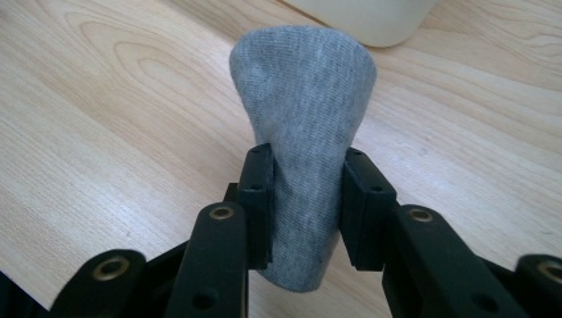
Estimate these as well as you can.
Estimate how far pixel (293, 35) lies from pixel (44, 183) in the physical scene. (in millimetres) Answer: 170
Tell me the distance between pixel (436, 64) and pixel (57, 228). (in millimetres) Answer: 242
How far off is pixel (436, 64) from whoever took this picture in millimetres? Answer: 177
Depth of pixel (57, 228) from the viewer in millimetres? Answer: 159
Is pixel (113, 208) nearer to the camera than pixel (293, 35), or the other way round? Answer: pixel (293, 35)
